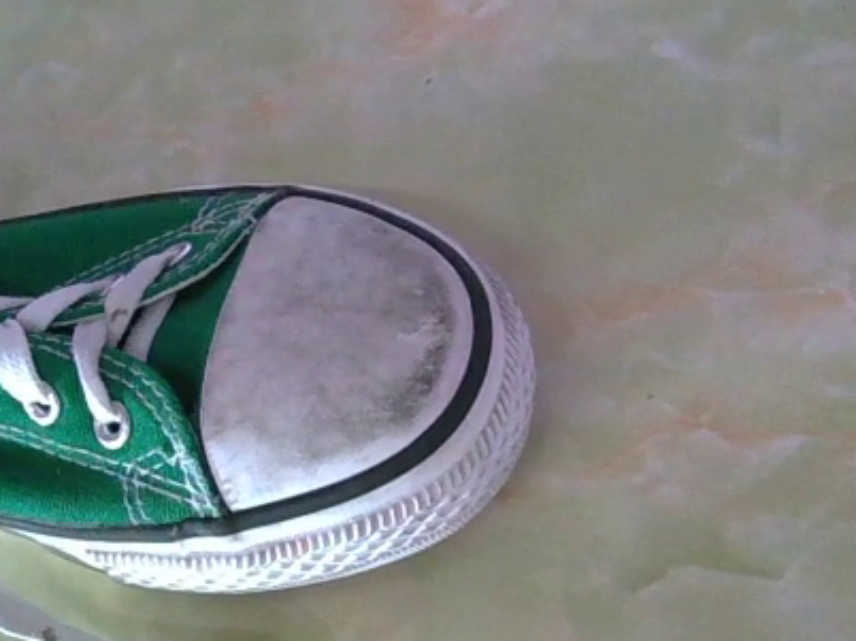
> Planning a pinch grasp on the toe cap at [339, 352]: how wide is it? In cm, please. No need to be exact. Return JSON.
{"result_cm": 5}
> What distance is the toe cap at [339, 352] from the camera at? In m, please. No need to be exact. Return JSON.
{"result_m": 0.15}
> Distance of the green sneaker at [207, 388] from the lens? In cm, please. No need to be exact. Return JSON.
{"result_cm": 16}
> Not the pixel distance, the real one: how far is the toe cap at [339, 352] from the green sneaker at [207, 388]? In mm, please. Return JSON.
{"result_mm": 26}
